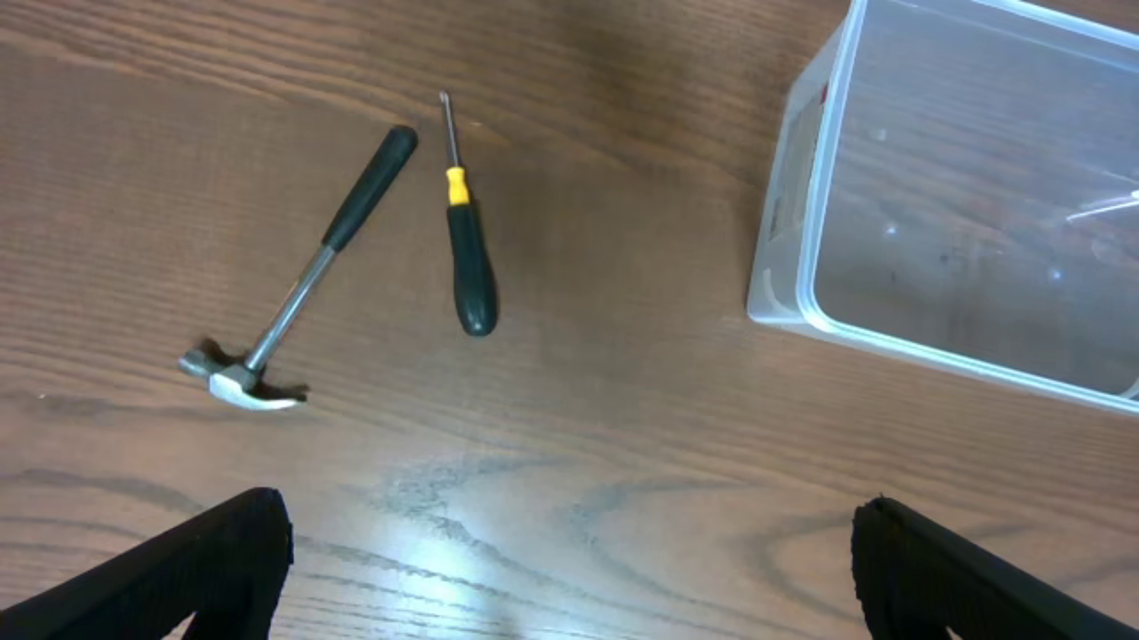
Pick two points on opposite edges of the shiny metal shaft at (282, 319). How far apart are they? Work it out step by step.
Real size ≈ 8.3 cm
Edges: (249, 370), (330, 247)
Size in pixels = √((330 - 249)² + (370 - 247)²) = 147 px
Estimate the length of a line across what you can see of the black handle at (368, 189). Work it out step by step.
Real size ≈ 8.4 cm
Edges: (331, 246), (410, 128)
Size in pixels = √((410 - 331)² + (246 - 128)²) = 142 px
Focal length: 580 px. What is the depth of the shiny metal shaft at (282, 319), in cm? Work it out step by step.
Distance = focal length · real size / size in pixels = 580 · 8.3 / 147 = 32.7 cm
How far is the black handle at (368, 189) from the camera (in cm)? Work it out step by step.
Distance = focal length · real size / size in pixels = 580 · 8.4 / 142 = 34.3 cm
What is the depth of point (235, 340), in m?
0.328
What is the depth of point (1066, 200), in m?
0.387
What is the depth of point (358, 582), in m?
0.325
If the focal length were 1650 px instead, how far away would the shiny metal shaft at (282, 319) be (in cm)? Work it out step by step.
Distance = focal length · real size / size in pixels = 1650 · 8.3 / 147 = 93.2 cm
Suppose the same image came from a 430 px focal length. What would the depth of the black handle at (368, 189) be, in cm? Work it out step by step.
Distance = focal length · real size / size in pixels = 430 · 8.4 / 142 = 25.4 cm
